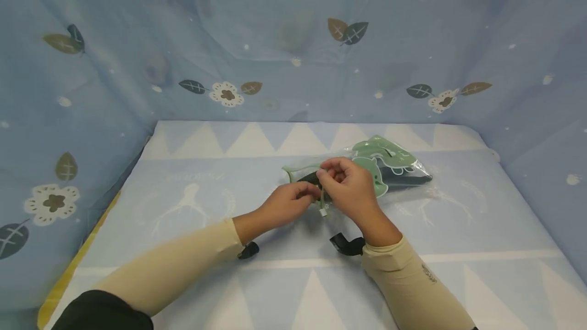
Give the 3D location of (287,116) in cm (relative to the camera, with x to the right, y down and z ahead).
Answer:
(-2.7, -17.4, 70.0)

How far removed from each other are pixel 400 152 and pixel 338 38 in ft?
1.104

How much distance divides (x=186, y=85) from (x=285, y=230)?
1.666ft

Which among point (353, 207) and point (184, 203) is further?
point (184, 203)

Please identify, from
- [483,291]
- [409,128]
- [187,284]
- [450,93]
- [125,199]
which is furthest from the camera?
[409,128]

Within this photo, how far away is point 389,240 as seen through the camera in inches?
12.66

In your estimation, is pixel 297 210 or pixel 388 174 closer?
pixel 297 210

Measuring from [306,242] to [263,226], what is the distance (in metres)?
0.151

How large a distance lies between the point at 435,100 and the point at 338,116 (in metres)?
0.273

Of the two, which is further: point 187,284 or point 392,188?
point 392,188

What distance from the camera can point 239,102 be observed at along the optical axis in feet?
2.137

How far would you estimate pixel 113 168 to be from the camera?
56.6 cm

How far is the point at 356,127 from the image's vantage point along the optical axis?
689 mm

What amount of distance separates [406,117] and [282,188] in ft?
1.657

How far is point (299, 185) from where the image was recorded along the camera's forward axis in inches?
15.76

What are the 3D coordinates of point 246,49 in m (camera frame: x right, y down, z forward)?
(-0.115, -0.302, 0.507)

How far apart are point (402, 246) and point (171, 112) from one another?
74.9 cm

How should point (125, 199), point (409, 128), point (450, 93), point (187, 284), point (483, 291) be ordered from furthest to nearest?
1. point (409, 128)
2. point (450, 93)
3. point (125, 199)
4. point (483, 291)
5. point (187, 284)

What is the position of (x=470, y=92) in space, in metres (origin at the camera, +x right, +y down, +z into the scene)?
(0.498, -0.232, 0.617)

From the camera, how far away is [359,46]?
0.499 meters

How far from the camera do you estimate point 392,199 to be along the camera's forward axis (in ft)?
1.714

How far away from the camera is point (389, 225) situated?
33.5 cm

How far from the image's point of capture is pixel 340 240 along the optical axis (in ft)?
1.256
